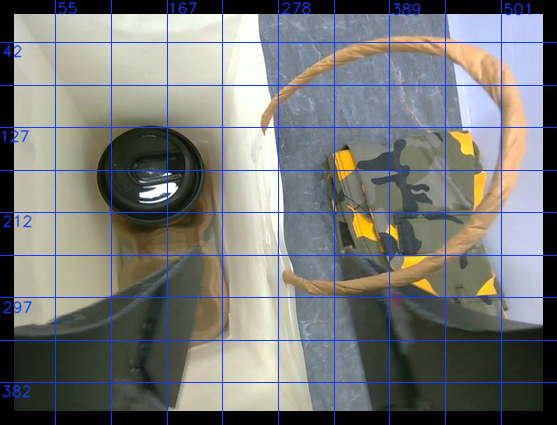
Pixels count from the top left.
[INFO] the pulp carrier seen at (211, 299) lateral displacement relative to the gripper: left by 69 millimetres
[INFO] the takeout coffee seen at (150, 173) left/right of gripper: left
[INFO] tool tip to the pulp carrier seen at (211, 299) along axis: 77 millimetres
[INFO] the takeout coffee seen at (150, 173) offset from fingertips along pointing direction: 115 millimetres
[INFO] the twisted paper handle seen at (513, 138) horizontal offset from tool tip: right by 54 millimetres
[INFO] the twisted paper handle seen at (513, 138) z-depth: 71 millimetres
